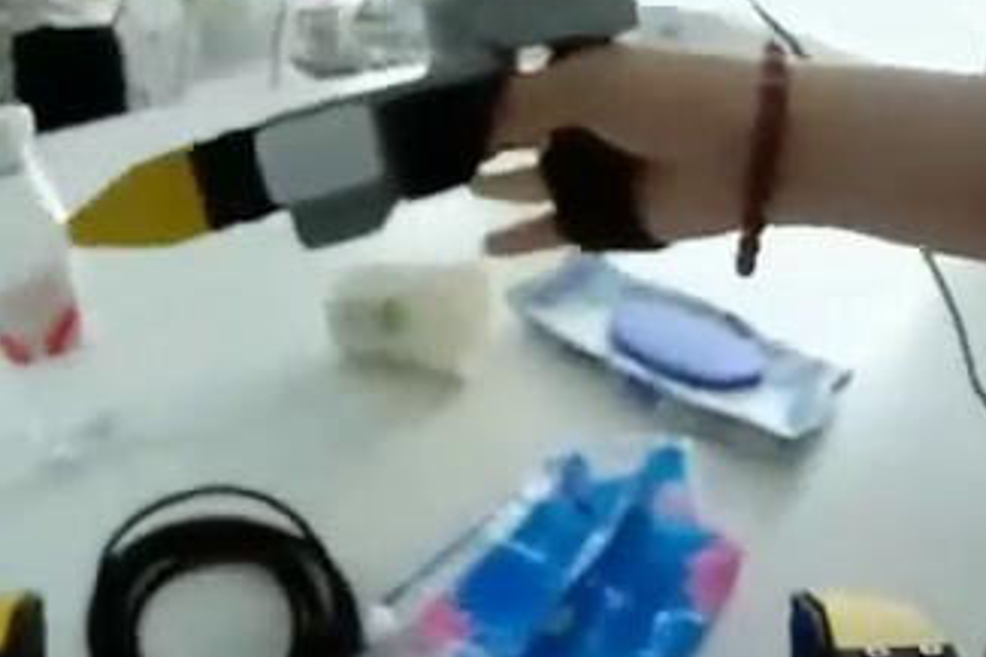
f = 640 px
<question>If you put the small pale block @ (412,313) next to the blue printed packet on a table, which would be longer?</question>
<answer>The blue printed packet.</answer>
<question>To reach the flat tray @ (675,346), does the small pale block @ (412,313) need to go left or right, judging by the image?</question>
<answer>Right.</answer>
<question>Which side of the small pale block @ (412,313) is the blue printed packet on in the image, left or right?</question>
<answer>Right.</answer>
